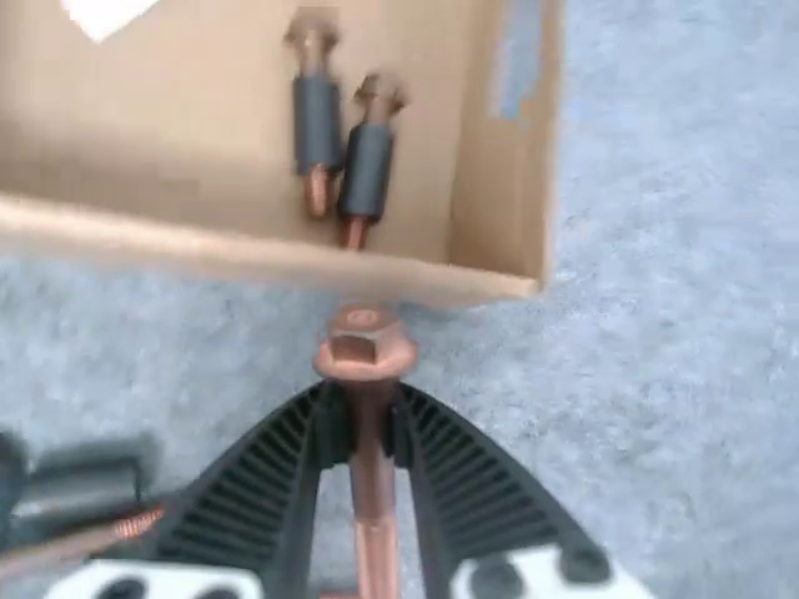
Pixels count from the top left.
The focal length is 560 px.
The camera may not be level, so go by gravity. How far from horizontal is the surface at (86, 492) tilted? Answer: 9 degrees
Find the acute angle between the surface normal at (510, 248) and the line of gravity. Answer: 86 degrees
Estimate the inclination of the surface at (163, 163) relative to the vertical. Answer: 89 degrees
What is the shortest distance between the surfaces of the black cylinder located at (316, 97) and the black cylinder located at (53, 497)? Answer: 11 centimeters
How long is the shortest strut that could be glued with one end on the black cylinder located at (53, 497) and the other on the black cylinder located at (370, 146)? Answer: 11 centimeters
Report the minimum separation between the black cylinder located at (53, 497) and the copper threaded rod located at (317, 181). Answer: 11 centimeters
